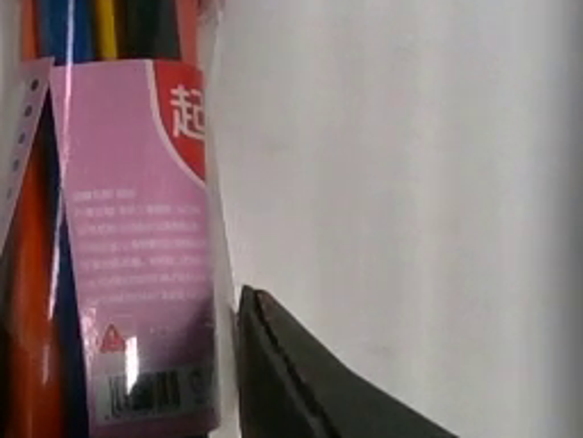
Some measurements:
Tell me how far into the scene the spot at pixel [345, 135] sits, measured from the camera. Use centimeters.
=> 27.1cm
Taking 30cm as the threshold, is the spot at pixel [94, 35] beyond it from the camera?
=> no
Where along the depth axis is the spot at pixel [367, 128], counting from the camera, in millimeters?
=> 275mm
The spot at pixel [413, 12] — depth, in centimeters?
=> 28.4cm
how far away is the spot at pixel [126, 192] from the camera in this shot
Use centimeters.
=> 13.2cm
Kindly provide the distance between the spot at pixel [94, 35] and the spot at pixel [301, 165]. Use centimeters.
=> 13.4cm
